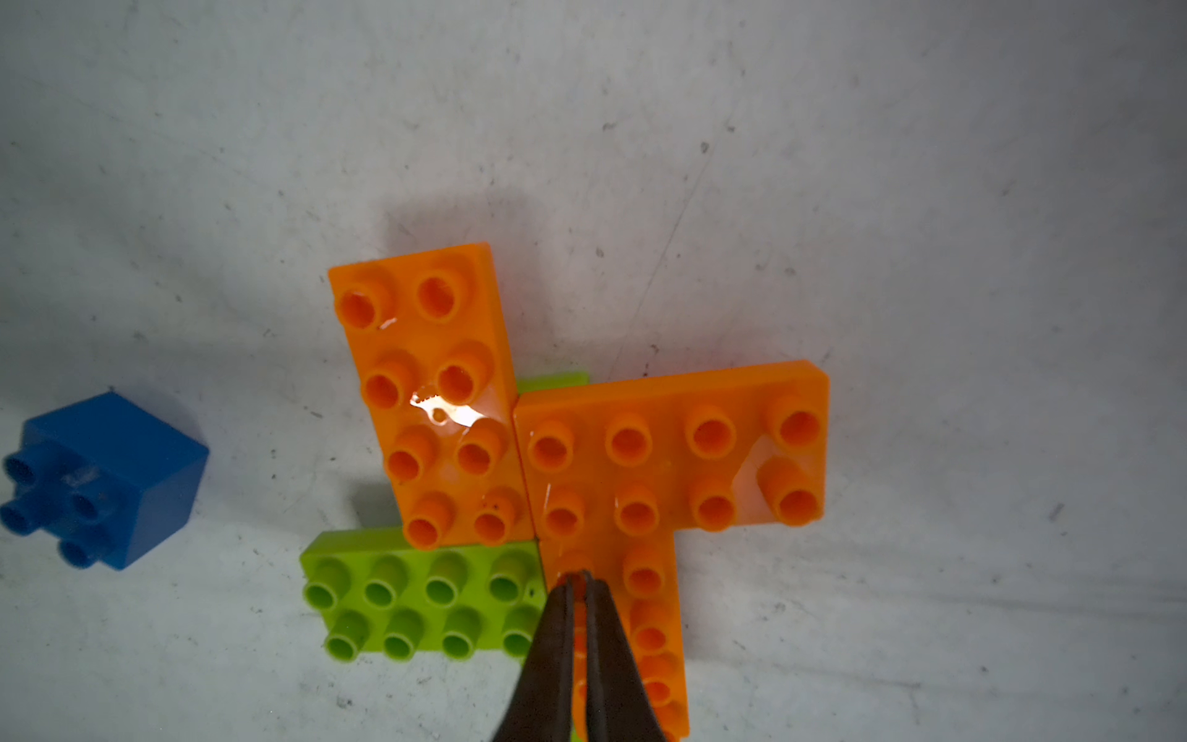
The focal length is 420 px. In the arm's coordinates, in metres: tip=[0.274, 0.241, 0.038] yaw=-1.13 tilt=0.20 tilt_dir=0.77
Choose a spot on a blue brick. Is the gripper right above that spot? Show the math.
Blue brick: pixel (105, 470)
Spot straight below the gripper: (591, 536)
Gap right in the picture: about -0.120 m
Gap up in the picture: about 0.023 m
Picture right, in the arm's axes = (cos(yaw), sin(yaw)) = (cos(-1.13), sin(-1.13)) = (0.427, -0.904)
Picture up, in the arm's axes = (-sin(yaw), cos(yaw)) = (0.904, 0.427)
Move = gap right * picture right + gap up * picture up = -0.120 * (0.427, -0.904) + 0.023 * (0.904, 0.427) = (-0.030, 0.118) m
New position = tip + move = (0.274, 0.241) + (-0.030, 0.118) = (0.244, 0.359) m
Length of the move = sqrt((-0.030)^2 + 0.118^2) = 0.122 m
Lined up (within 0.02 m)? 0.122 >= 0.02, so no
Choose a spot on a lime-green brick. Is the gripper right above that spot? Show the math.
Lime-green brick: pixel (402, 601)
Spot straight below the gripper: (591, 536)
Gap right in the picture: about -0.048 m
Gap up in the picture: about -0.008 m
Picture right, in the arm's axes = (cos(yaw), sin(yaw)) = (cos(-1.13), sin(-1.13)) = (0.427, -0.904)
Picture up, in the arm's axes = (-sin(yaw), cos(yaw)) = (0.904, 0.427)
Move = gap right * picture right + gap up * picture up = -0.048 * (0.427, -0.904) + (-0.008) * (0.904, 0.427) = (-0.028, 0.040) m
New position = tip + move = (0.274, 0.241) + (-0.028, 0.040) = (0.246, 0.281) m
Length of the move = sqrt((-0.028)^2 + 0.040^2) = 0.049 m
Lined up (within 0.02 m)? 0.049 >= 0.02, so no
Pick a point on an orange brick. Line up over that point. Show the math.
Orange brick: pixel (418, 310)
Spot straight below the gripper: (591, 536)
Gap right in the picture: about -0.034 m
Gap up in the picture: about 0.062 m
Picture right, in the arm's axes = (cos(yaw), sin(yaw)) = (cos(-1.13), sin(-1.13)) = (0.427, -0.904)
Picture up, in the arm's axes = (-sin(yaw), cos(yaw)) = (0.904, 0.427)
Move = gap right * picture right + gap up * picture up = -0.034 * (0.427, -0.904) + 0.062 * (0.904, 0.427) = (0.042, 0.057) m
New position = tip + move = (0.274, 0.241) + (0.042, 0.057) = (0.316, 0.298) m
Length of the move = sqrt(0.042^2 + 0.057^2) = 0.071 m
Lined up before the move (within 0.02 m)? 0.071 >= 0.02, so no
